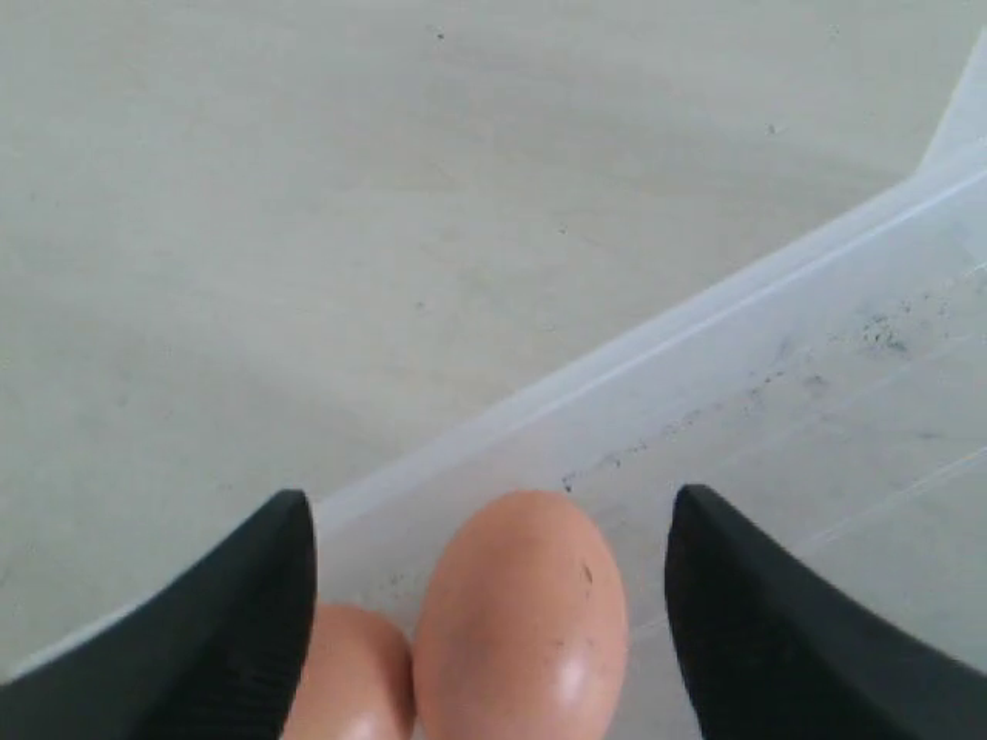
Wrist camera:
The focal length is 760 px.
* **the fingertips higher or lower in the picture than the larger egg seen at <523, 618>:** higher
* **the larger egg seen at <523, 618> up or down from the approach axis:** down
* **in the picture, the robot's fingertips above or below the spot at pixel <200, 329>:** below
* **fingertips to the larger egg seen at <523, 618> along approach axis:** 1.1 centimetres
